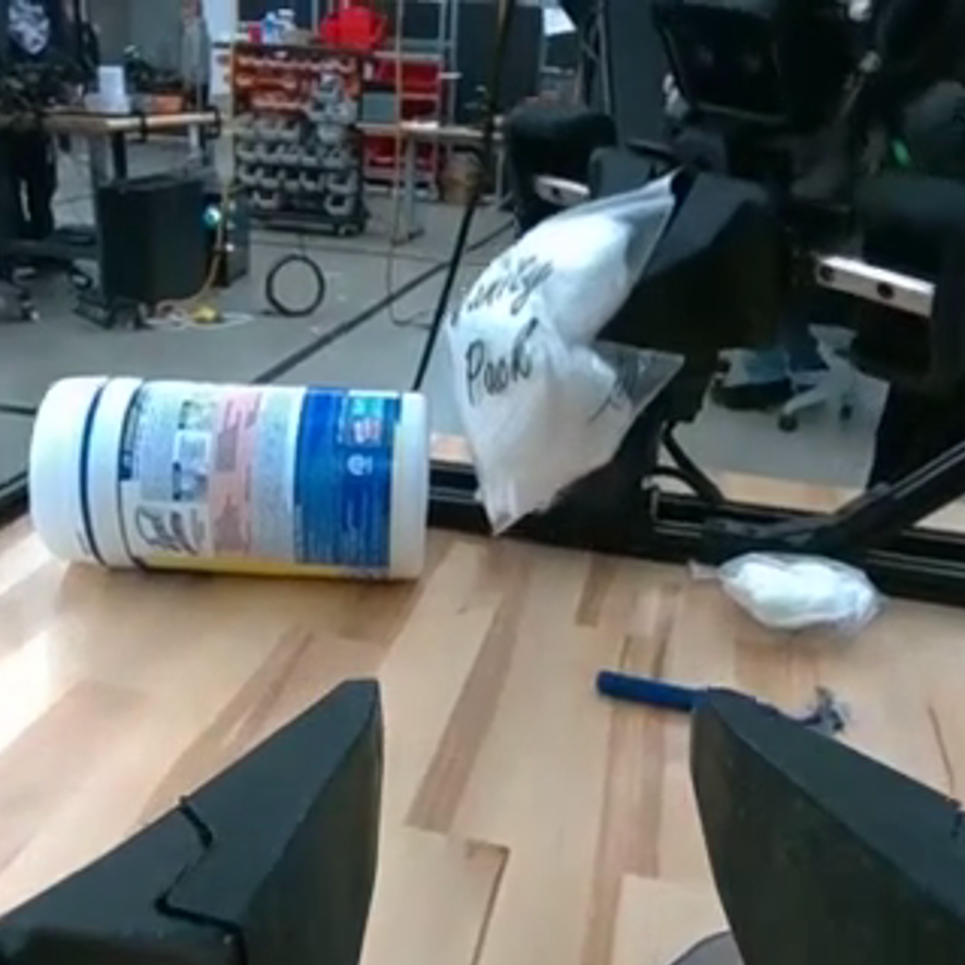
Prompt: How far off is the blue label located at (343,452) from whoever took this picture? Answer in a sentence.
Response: The blue label located at (343,452) appears at a camera distance of 0.515 m.

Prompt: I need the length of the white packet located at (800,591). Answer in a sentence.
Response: The maximum extent of the white packet located at (800,591) is roughly 0.080 m.

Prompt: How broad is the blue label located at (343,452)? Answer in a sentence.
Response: In reality, the blue label located at (343,452) is 0.051 m wide.

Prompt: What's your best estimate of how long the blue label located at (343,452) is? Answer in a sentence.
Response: Based on the photo, the length of the blue label located at (343,452) is estimated at 0.093 m.

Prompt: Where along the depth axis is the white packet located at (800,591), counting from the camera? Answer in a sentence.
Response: Relative to the camera, the white packet located at (800,591) sits at a depth of 0.524 m.

